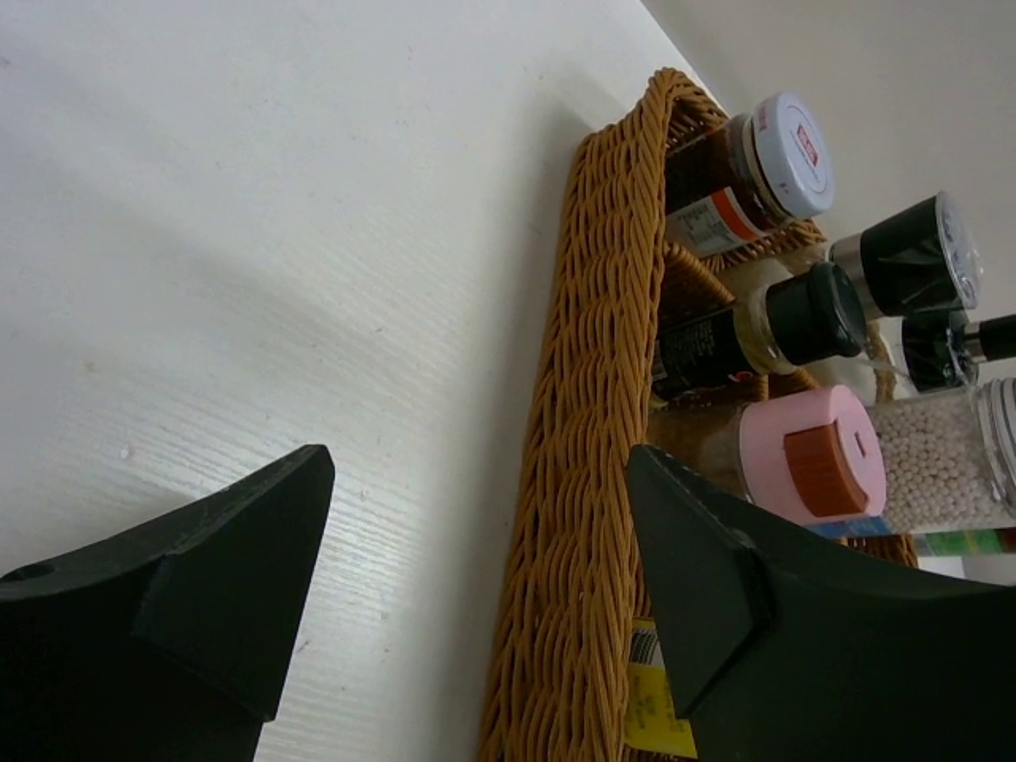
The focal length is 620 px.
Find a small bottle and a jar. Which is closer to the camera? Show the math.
Small bottle: pixel (799, 321), depth ≈ 24.8 cm
Jar: pixel (756, 175), depth ≈ 28.8 cm
Compare the depths: 24.8 < 28.8
Answer: small bottle
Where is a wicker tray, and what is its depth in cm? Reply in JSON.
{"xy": [573, 596], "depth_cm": 20.8}
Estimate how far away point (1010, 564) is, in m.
0.713
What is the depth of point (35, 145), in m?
0.170
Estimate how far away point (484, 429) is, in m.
0.256
